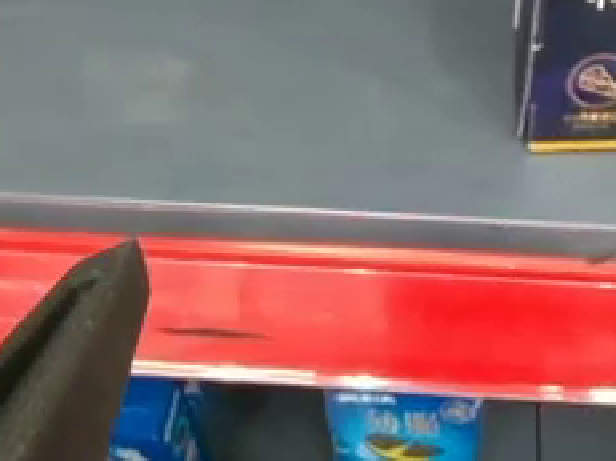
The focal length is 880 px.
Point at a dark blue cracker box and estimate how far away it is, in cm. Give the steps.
Position in the image: (409, 435)
Edges: (334, 438), (478, 447)
Size in the image = sqrt((478 - 334)^2 + (447 - 438)^2) = 144 px
Real size ≈ 9.2 cm
Distance = focal length * real size / size in the image = 880 * 9.2 / 144 = 56.2 cm
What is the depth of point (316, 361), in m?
0.237
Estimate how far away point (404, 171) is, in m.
0.238
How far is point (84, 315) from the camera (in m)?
0.103
